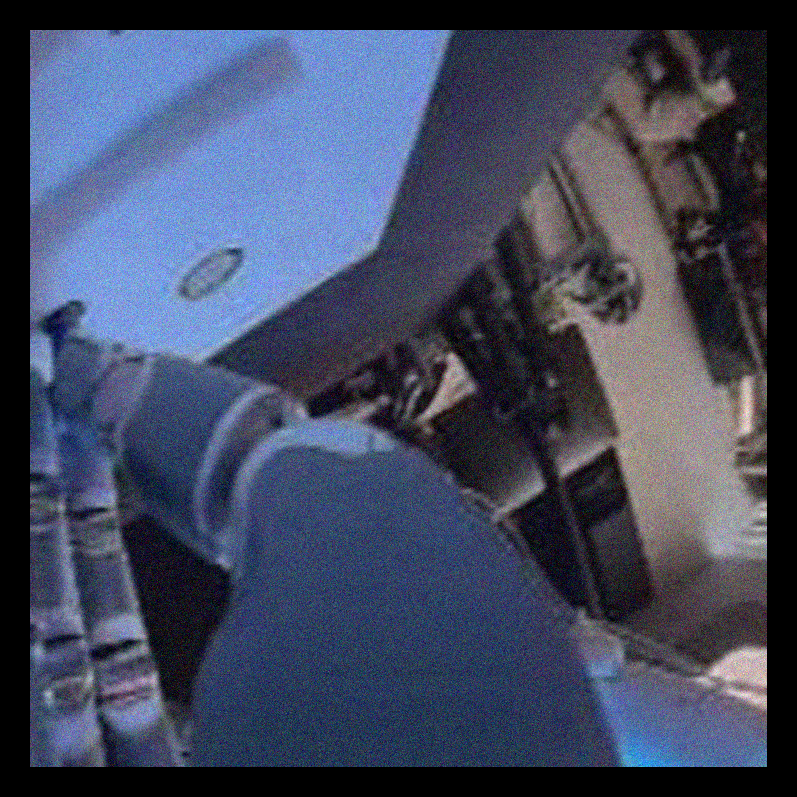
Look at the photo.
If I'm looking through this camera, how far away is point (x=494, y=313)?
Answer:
626 mm
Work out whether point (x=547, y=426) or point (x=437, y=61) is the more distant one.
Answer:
point (x=547, y=426)
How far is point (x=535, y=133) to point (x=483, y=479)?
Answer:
1311 mm
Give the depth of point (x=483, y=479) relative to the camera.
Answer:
1529 mm
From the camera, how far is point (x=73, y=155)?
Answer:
80 mm
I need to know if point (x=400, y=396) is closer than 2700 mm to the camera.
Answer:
yes
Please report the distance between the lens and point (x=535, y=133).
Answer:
263 mm
